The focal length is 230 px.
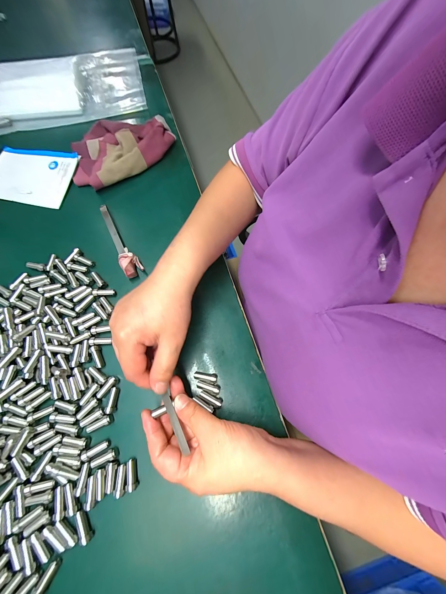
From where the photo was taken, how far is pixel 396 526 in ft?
0.634

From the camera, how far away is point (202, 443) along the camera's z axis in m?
0.204

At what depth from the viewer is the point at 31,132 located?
43.0cm

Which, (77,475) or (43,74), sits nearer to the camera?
(77,475)

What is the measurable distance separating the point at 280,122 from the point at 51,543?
18.40 inches

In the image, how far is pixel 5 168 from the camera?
387 millimetres

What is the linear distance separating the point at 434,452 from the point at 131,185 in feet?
1.500

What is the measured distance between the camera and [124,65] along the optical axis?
48.0 cm

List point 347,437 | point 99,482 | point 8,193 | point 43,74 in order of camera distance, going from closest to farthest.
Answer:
1. point 347,437
2. point 99,482
3. point 8,193
4. point 43,74

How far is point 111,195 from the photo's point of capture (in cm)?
36.7

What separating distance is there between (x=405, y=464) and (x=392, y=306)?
110mm

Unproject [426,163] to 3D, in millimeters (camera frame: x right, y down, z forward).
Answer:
(116, -76, 132)

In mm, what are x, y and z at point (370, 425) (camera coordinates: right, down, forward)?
(110, 96, 172)

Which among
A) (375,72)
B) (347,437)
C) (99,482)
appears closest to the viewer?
(375,72)

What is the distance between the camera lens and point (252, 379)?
274 millimetres

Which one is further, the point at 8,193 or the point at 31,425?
the point at 8,193

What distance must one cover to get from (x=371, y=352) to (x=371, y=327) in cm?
2.0

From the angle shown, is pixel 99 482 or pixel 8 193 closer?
pixel 99 482

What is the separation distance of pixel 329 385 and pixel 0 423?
1.124ft

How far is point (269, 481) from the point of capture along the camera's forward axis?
0.190 meters

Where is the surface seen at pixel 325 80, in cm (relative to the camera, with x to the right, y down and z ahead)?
(8.5, -17.9, 19.1)

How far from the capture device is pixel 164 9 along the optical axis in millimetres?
1826

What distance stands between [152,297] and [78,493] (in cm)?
20.9
